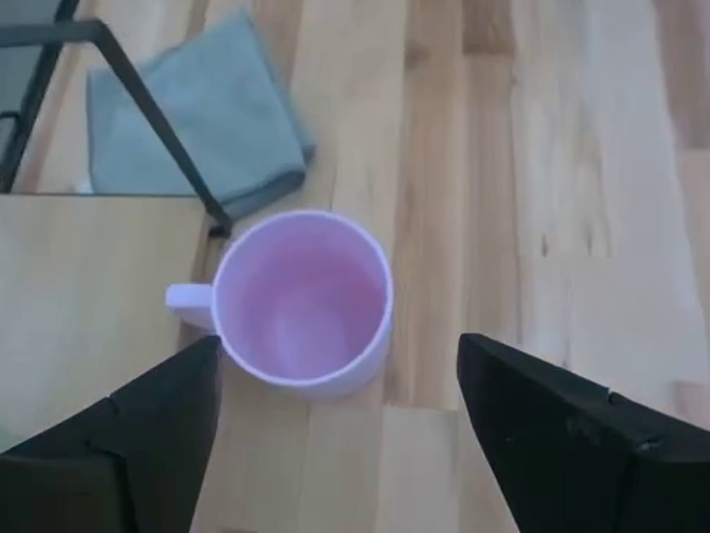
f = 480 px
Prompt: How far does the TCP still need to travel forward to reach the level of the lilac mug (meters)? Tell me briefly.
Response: 0.188 meters.

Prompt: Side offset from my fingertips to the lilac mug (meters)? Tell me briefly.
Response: Roughly 0.009 meters left for the lilac mug.

